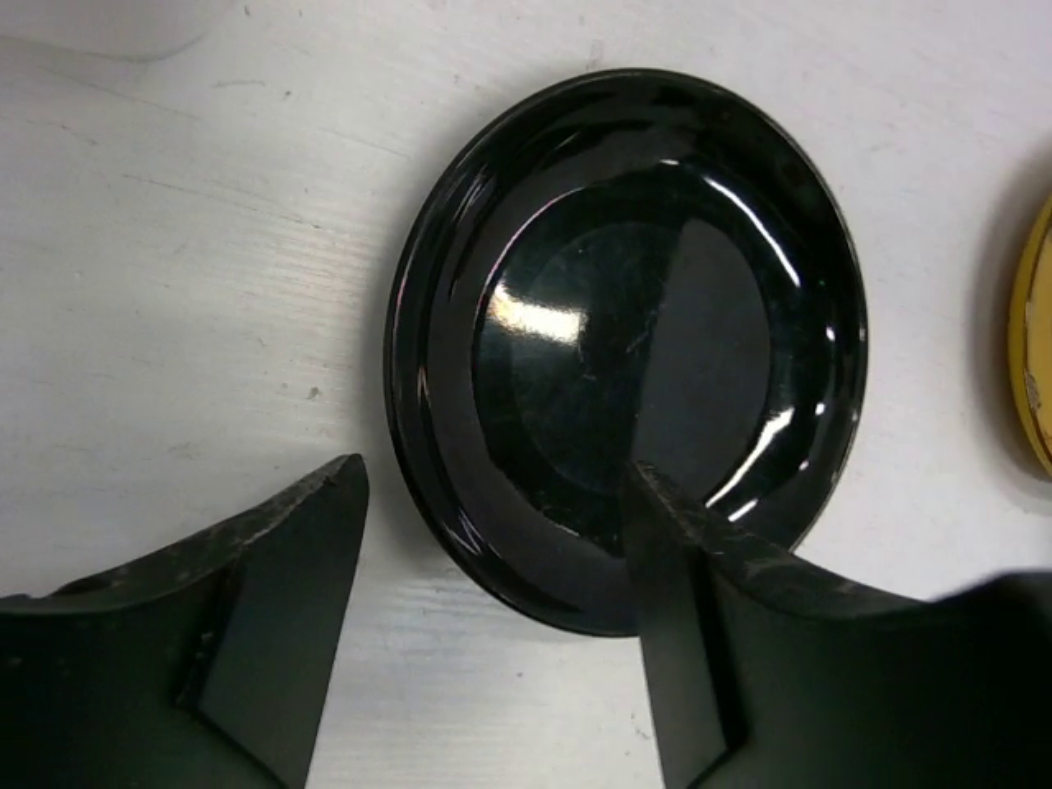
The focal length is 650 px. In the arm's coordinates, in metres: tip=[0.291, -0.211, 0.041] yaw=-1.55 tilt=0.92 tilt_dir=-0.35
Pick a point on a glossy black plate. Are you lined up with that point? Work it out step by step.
Glossy black plate: at (630, 283)
Going straight down, the gripper lands at: (475, 467)
Offset right in the picture ≈ 0.048 m
Offset up in the picture ≈ 0.047 m
Picture right, in the arm's axes = (cos(yaw), sin(yaw)) = (cos(-1.55), sin(-1.55)) = (0.021, -1.000)
Picture up, in the arm's axes = (-sin(yaw), cos(yaw)) = (1.000, 0.021)
Move = offset right × picture right + offset up × picture up = 0.048 × (0.021, -1.000) + 0.047 × (1.000, 0.021) = (0.048, -0.047) m
Goal = tip + move = (0.291, -0.211) + (0.048, -0.047) = (0.339, -0.258) m
Distance to move = √(0.048² + (-0.047)²) = 0.067 m
Lined up (within 0.02 m)? 0.067 ≥ 0.02, so no
